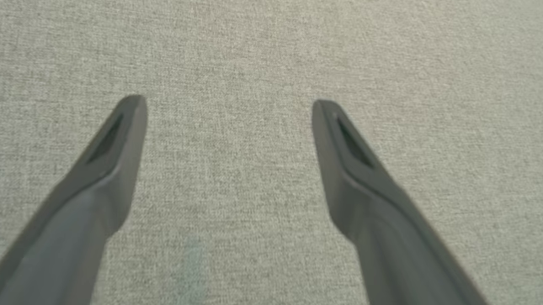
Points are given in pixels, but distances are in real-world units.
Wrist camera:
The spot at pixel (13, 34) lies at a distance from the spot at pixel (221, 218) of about 119 mm.
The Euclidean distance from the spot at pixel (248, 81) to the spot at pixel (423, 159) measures 102 mm.
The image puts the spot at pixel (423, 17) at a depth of 290 mm.
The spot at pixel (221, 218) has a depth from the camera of 171 mm.
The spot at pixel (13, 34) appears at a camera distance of 158 mm.
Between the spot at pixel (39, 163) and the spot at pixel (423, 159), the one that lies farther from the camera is the spot at pixel (423, 159).
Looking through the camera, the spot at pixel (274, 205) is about 183 mm away.
